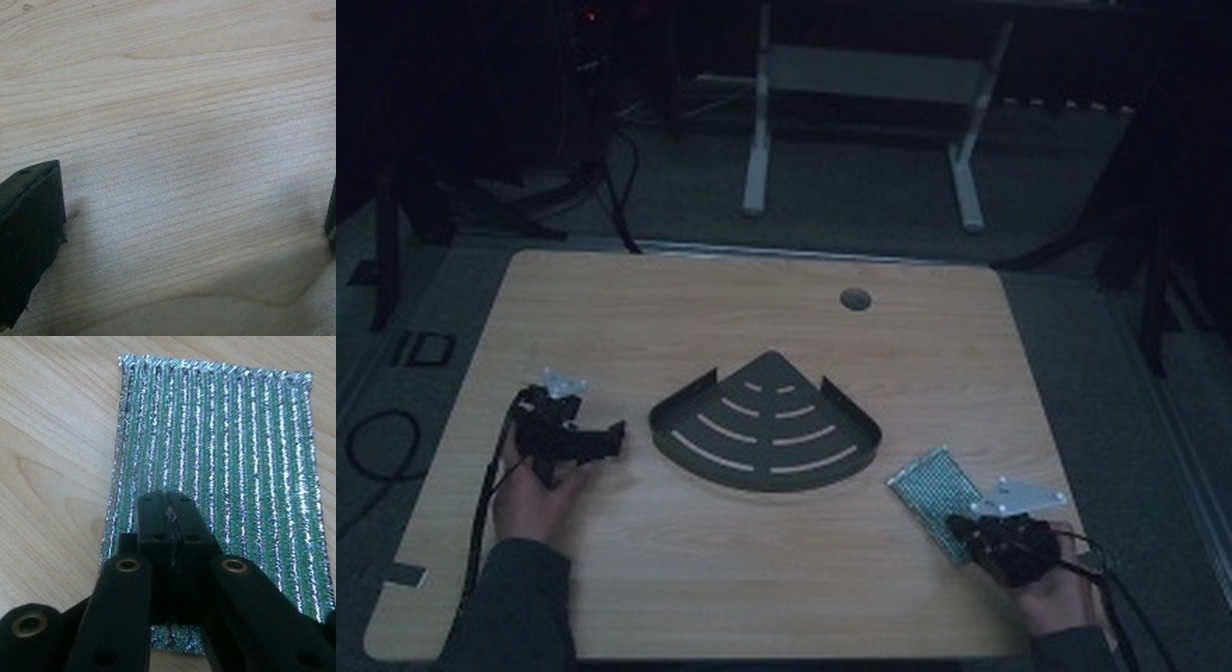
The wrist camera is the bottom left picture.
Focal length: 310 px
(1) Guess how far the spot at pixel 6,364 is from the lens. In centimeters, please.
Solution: 14.9 centimeters
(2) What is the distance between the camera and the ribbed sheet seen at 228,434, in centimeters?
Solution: 15.4 centimeters
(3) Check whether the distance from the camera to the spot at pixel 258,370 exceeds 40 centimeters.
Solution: no
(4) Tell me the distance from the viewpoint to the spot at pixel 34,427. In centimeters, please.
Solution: 13.8 centimeters
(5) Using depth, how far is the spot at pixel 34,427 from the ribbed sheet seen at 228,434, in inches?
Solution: 3.7 inches
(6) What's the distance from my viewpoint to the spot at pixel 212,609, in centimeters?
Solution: 7.5 centimeters
